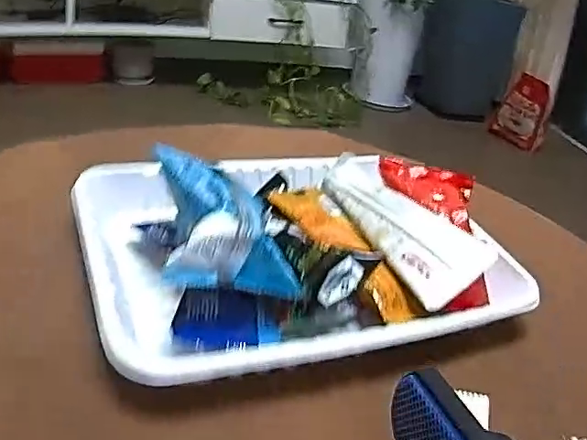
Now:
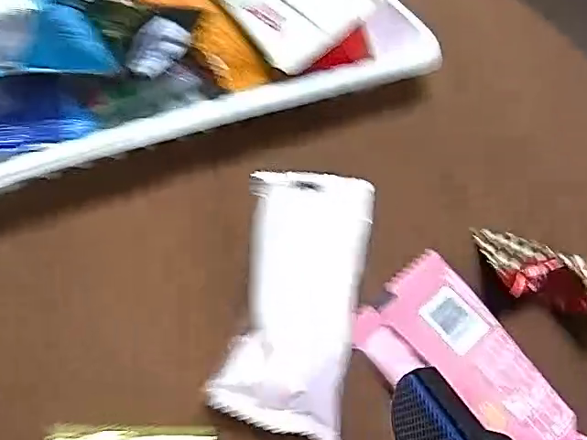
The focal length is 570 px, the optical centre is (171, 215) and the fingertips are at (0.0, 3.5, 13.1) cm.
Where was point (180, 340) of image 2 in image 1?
out of view
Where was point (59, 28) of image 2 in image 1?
[268, 255]
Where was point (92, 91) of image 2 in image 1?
[284, 310]
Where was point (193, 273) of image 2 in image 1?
out of view
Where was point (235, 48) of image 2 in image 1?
[390, 287]
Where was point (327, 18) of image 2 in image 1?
[461, 267]
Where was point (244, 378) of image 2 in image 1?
out of view
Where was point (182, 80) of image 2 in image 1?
[346, 311]
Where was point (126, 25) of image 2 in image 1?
[307, 259]
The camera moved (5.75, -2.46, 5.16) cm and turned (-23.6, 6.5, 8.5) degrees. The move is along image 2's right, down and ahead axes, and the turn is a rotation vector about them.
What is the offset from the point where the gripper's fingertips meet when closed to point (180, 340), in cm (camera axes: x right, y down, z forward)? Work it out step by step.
Same point in image 1: out of view, so can't triangulate
Estimated depth ≈ 20.4 cm
Right of the camera = (x - centre x) · depth / focal length = (180 - 171) · 20.4 / 570 = 0.3 cm
Down from the camera = (y - centre y) · depth / focal length = (340 - 215) · 20.4 / 570 = 4.5 cm
From the fingertips = (right, down, depth) - fingertips = (0.3, 4.5, 20.4) - (0.0, 3.5, 13.1) = (0.3, 1.0, 7.3) cm
Between the fingers? no
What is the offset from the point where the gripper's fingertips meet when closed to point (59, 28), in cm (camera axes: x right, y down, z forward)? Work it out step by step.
Same point in image 1: (268, 255)
Lens distortion: small
With the camera's turn undone = (268, 255) rotated by (23.6, -6.5, -8.5) degrees = (193, 3)
Disparity in x = 193 - 59 = 134 px
Pixels from centre = 193 - 171 = 22 px
Depth = (focal length · move right - pixels from centre · move ahead) / disparity = (570 · 5.75 - 22 · 5.16) / 134 = (3277.5 - 113.52) / 134 = 3163.98 / 134 = 23.6 cm
Right of the camera ≈ -4.9 cm
Down from the camera ≈ -8.2 cm
From the fingertips = (right, down, depth) - fingertips = (-4.9, -8.2, 23.6) - (0.0, 3.5, 13.1) = (-4.9, -11.7, 10.5) cm
Between the fingers? no
